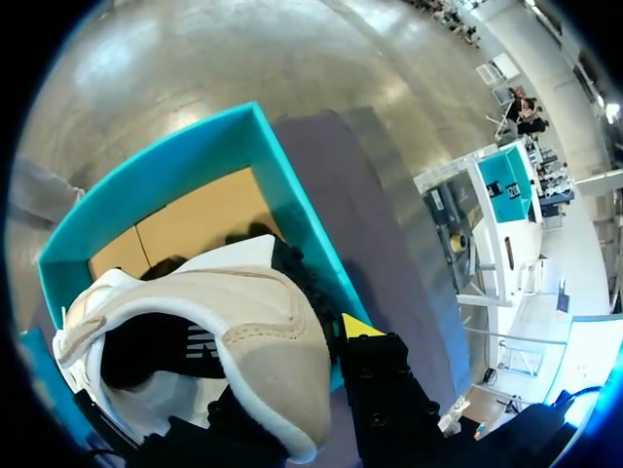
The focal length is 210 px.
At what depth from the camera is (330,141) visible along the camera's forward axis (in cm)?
35.1

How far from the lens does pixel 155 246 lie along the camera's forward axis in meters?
0.226

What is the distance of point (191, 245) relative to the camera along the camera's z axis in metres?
0.249

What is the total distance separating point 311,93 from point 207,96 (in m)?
0.755

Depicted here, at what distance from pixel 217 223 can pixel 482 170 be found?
945mm

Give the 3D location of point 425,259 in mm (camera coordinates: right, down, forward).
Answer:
(221, 44, 411)

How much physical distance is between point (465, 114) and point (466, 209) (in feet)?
8.371

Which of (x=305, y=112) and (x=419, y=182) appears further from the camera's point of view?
(x=305, y=112)

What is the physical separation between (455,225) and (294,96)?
1.368 metres

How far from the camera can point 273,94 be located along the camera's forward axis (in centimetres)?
113.8

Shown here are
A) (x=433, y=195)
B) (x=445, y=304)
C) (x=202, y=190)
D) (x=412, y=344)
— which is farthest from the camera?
(x=433, y=195)

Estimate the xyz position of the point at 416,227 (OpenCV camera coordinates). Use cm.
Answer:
(19.4, -2.6, 40.8)

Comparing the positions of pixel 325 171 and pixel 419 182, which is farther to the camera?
pixel 419 182

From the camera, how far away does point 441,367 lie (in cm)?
42.0

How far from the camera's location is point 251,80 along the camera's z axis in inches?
42.80

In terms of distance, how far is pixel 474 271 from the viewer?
43.37 inches

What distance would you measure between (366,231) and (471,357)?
2578 millimetres

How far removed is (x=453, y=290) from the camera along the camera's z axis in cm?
44.9

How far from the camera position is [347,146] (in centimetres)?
36.3

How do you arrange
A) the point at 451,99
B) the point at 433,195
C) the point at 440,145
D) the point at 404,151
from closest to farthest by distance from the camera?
the point at 433,195 < the point at 404,151 < the point at 440,145 < the point at 451,99

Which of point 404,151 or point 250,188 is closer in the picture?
point 250,188

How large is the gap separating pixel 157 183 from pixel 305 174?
0.751ft

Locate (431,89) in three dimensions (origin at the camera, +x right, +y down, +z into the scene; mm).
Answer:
(1396, -1973, 1876)
